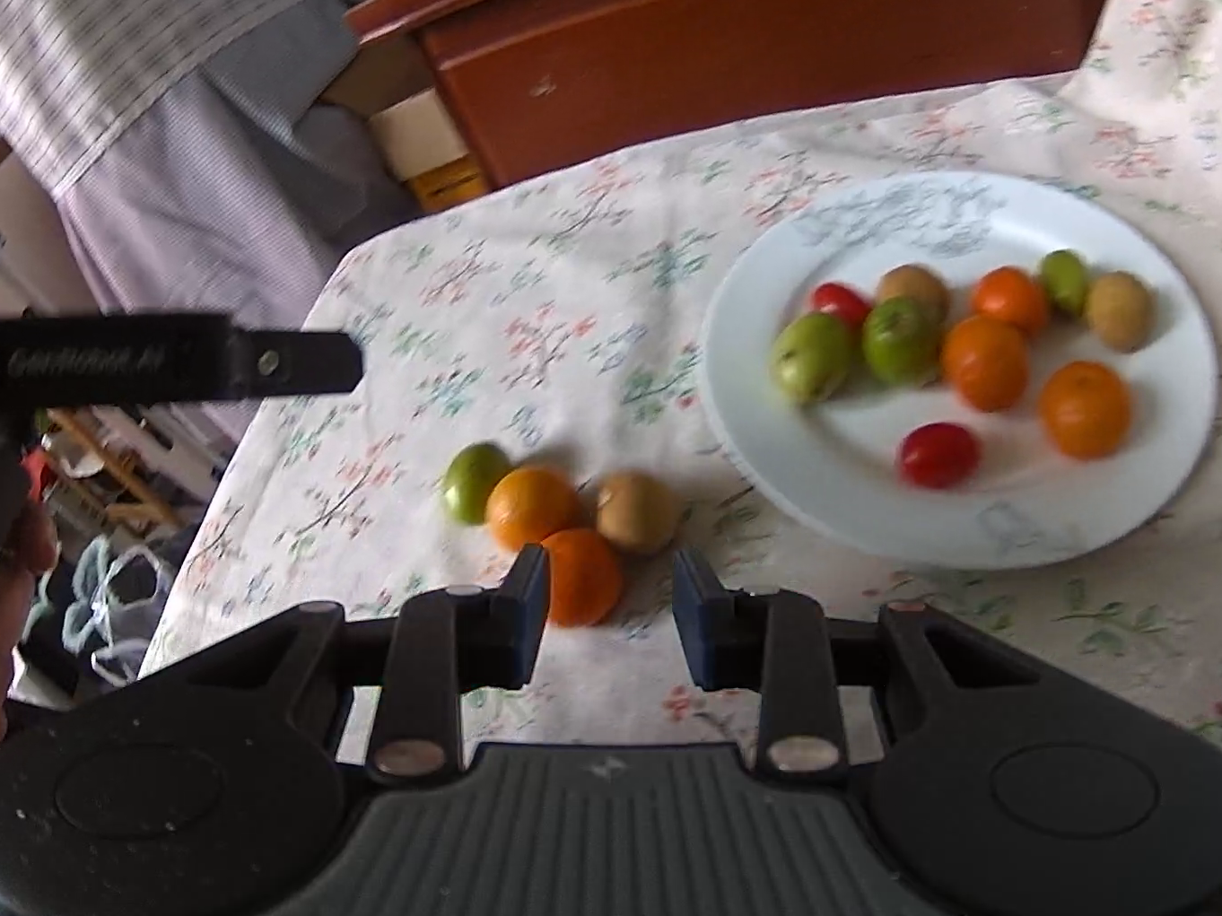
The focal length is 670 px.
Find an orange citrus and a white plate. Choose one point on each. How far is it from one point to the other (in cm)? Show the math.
Orange citrus: pixel (532, 503), depth ≈ 22.1 cm
White plate: pixel (1035, 507), depth ≈ 16.9 cm
Offset across the image ≈ 15.3 cm
Depth offset = 22.1 - 16.9 = 5.2 cm
Distance = sqrt(offset across the image^2 + depth offset^2) = sqrt(15.3^2 + 5.2^2) = 16.2 cm
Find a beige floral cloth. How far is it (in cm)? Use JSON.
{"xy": [536, 317], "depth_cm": 34.0}
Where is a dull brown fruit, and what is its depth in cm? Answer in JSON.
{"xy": [1120, 313], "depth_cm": 18.3}
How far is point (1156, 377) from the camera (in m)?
0.175
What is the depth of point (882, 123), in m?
0.342
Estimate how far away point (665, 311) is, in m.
0.302
